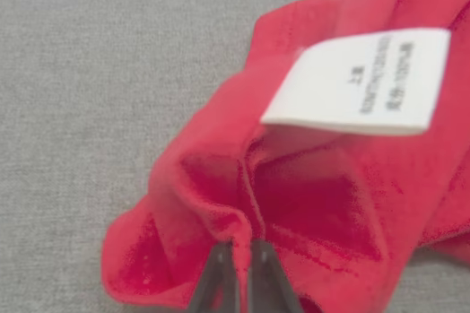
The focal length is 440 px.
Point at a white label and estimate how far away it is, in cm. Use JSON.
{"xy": [360, 88], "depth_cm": 8.3}
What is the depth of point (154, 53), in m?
0.193
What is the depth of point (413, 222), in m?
0.117
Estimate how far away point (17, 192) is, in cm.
14.2
